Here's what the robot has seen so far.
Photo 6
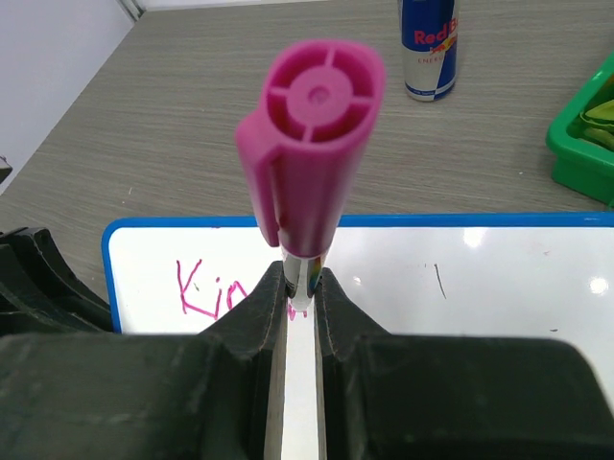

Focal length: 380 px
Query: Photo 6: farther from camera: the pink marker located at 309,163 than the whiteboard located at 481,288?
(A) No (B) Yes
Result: A
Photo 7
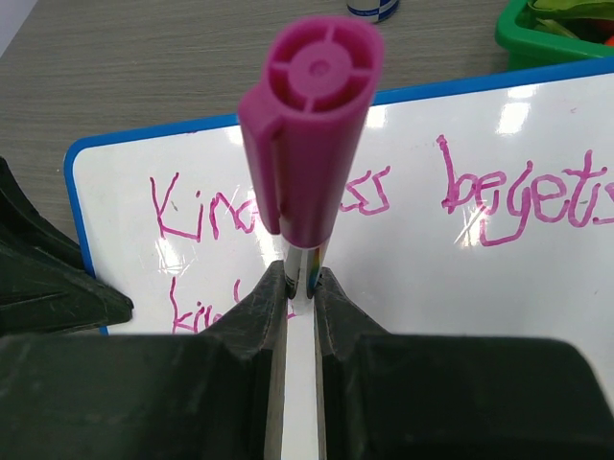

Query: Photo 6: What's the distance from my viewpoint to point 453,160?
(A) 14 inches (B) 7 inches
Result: A
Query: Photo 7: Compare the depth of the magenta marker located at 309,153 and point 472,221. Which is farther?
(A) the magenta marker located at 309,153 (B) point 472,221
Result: B
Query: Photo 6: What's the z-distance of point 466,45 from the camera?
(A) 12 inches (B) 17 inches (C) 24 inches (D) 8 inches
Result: B
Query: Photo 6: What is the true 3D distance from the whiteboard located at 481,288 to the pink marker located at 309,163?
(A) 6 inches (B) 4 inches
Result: A
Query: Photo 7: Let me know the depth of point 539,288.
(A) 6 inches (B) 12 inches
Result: A
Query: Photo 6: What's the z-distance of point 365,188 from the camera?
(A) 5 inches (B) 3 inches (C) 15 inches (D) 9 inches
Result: C
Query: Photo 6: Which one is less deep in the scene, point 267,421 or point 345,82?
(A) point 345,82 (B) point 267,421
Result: A
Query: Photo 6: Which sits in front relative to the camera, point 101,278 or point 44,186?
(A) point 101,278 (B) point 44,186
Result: A
